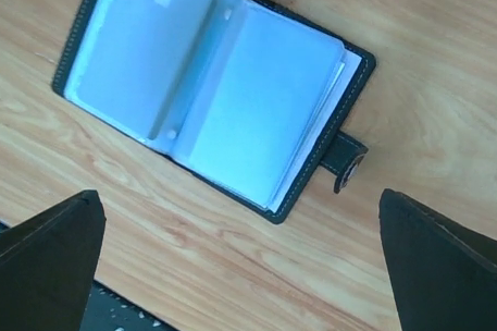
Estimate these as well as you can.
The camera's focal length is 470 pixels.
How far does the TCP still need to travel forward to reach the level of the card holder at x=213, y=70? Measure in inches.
4.2 in along the approach axis.

